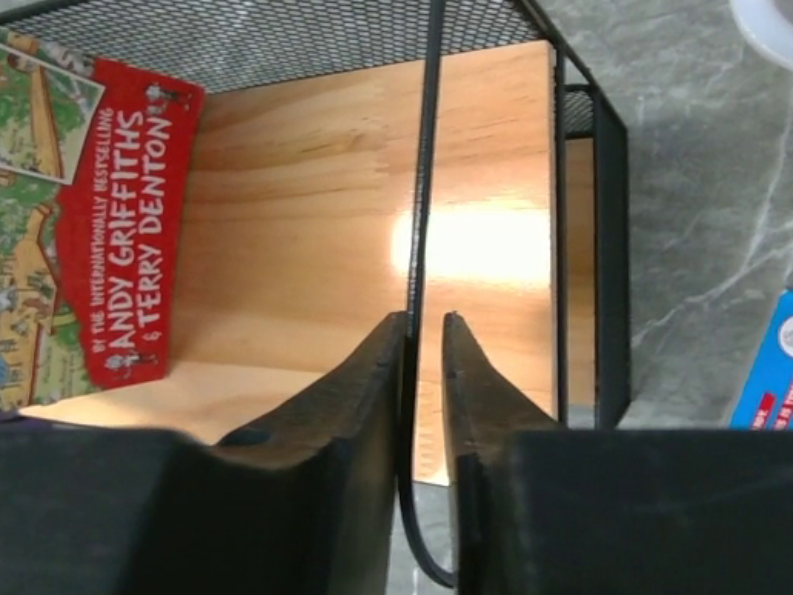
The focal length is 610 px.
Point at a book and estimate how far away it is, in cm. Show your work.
Location: (66, 143)
Edge pixels: (72, 51), (72, 395)
Span in pixels = 395 - 51 = 344 px
Physical span ~ 13.0 cm
Distance = focal length * physical span / span in pixels = 610 * 13.0 / 344 = 23.1 cm
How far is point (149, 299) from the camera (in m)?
0.255
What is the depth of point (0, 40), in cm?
19.4
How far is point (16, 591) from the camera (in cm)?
2.9
